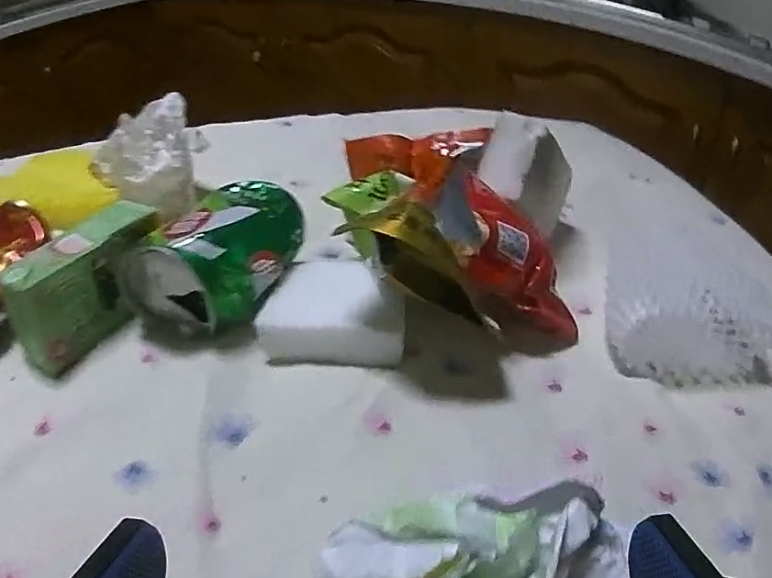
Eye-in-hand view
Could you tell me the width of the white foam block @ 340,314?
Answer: 62 mm.
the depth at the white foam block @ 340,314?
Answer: 240 mm.
